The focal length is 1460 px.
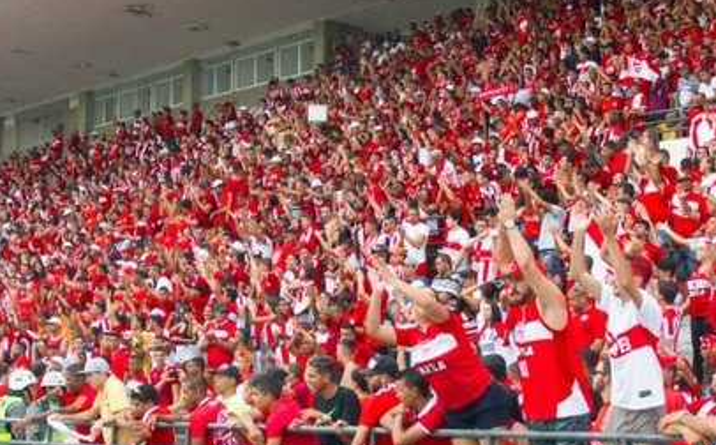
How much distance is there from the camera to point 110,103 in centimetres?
3156

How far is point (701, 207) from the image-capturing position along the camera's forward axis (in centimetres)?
1210

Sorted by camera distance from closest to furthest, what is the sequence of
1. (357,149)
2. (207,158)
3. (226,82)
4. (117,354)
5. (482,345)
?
(482,345), (117,354), (357,149), (207,158), (226,82)

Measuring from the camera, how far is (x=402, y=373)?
354 inches

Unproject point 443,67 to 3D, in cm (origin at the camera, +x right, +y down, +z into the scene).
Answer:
(120, -217, 2043)

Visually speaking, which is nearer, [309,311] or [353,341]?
[353,341]

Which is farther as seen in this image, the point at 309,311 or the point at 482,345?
the point at 309,311

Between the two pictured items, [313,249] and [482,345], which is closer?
[482,345]

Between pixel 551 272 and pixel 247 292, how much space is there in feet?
15.4

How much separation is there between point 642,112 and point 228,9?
1107cm

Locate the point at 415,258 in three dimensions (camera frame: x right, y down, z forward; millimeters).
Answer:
(542, 341, 13790)

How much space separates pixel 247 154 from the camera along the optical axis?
2172cm

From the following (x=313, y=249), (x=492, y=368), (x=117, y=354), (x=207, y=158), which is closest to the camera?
(x=492, y=368)

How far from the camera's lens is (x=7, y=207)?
28.8 metres

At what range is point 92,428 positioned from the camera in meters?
11.9

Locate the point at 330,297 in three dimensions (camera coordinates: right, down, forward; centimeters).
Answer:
(-24, 66, 1296)

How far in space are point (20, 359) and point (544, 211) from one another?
8162 millimetres

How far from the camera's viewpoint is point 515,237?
816cm

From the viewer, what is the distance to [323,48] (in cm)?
2570

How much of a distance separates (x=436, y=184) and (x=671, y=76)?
9.43ft

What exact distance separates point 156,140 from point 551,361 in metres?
19.7

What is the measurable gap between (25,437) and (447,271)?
4114 millimetres

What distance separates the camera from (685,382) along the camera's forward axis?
917cm
